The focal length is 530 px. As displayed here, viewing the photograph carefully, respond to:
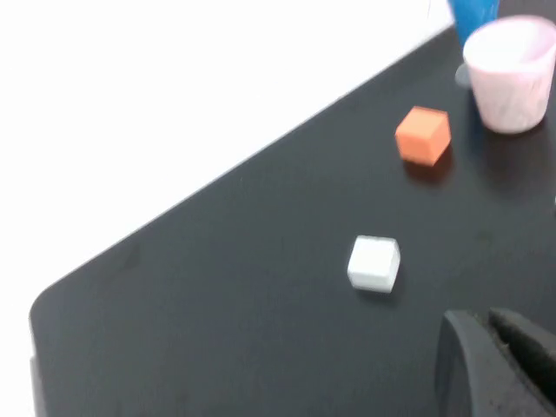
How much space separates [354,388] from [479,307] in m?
0.114

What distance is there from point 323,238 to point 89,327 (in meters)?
0.251

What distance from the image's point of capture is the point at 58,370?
1.676 feet

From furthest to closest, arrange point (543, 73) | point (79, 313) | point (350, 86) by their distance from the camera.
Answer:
1. point (350, 86)
2. point (79, 313)
3. point (543, 73)

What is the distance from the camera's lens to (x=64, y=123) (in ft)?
1.669

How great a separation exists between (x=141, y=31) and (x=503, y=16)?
44.2 cm

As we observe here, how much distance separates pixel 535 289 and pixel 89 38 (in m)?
0.429

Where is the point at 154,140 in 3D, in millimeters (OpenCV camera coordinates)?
(-134, -78, 564)

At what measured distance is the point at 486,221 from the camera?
1.503ft

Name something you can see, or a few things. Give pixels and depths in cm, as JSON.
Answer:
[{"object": "orange cube", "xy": [423, 134], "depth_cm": 51.0}]

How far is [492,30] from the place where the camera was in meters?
0.503

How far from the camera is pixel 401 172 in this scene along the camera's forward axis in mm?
532

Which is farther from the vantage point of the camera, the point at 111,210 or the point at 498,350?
the point at 111,210

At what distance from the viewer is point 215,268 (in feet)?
1.740

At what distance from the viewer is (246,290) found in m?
0.497

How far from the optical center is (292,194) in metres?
0.565

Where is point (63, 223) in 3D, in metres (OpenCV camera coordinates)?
(-0.229, 0.011, 0.564)

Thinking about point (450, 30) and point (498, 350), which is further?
point (450, 30)
